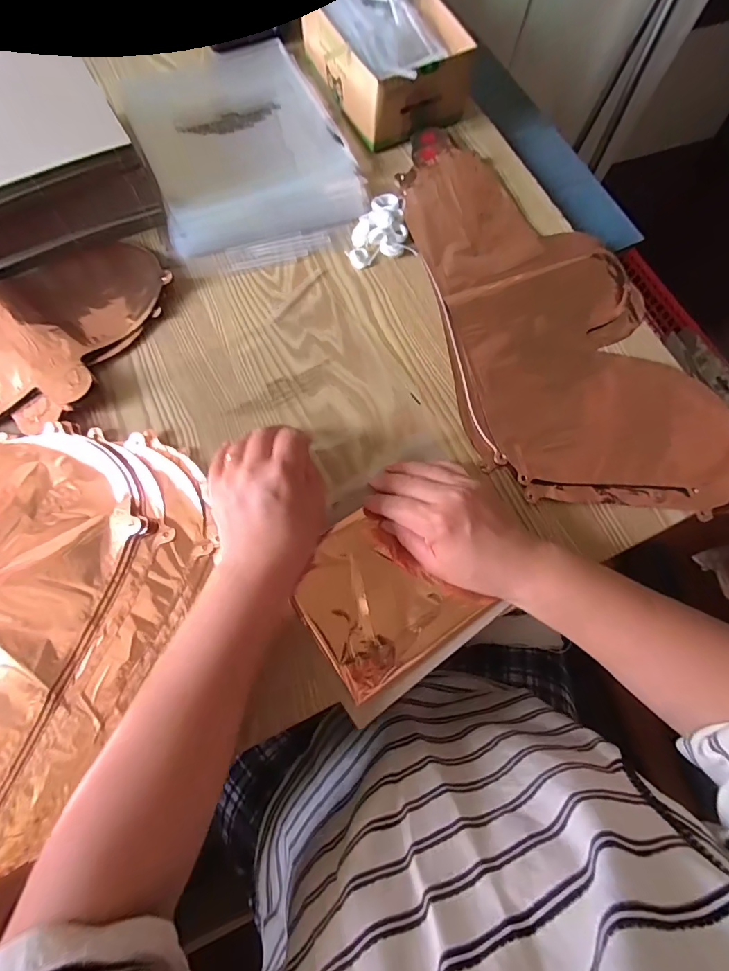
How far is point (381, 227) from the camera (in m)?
0.441
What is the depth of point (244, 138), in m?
0.467
